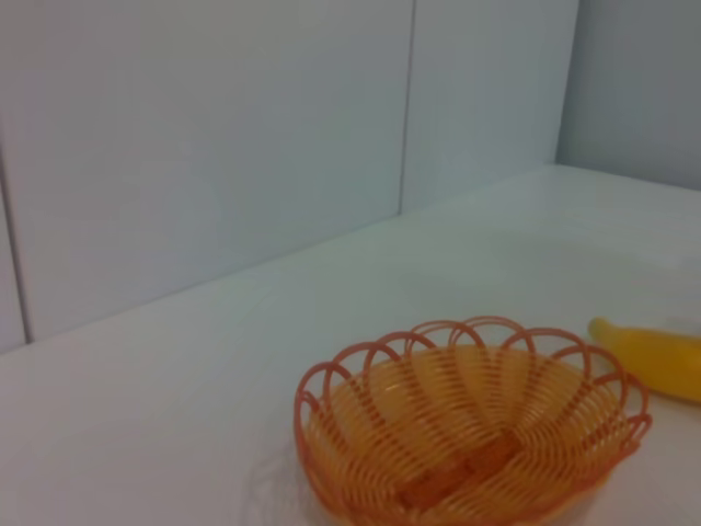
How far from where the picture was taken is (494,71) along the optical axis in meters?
0.74

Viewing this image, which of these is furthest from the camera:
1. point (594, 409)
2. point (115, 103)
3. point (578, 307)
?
point (578, 307)

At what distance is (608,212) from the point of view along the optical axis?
28.15 inches

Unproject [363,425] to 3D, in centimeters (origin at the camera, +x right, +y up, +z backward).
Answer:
(0.9, -7.4, -31.0)

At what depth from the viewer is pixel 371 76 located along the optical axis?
0.58 meters

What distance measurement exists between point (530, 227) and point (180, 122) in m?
0.37

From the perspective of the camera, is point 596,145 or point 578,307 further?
point 596,145

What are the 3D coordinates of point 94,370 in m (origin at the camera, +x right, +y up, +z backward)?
(-0.145, -0.061, -0.393)

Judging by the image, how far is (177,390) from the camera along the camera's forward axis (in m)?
0.38

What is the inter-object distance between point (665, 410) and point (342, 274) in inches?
9.96

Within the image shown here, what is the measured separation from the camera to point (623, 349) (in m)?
0.40

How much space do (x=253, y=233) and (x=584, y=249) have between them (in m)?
0.30

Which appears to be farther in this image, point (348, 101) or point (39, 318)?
point (348, 101)

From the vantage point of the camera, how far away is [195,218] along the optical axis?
1.579ft

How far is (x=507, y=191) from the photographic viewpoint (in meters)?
0.78

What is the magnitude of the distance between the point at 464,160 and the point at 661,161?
0.960ft

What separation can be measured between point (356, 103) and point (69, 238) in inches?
10.79

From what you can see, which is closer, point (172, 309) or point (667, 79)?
point (172, 309)

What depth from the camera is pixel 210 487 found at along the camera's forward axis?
11.97 inches

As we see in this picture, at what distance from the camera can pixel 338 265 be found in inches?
21.75

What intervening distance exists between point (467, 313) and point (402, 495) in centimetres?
21.0

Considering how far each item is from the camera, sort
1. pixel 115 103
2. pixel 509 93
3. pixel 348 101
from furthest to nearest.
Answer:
pixel 509 93 > pixel 348 101 > pixel 115 103

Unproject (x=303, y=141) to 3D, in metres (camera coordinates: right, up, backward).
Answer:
(-0.032, 0.101, -0.542)
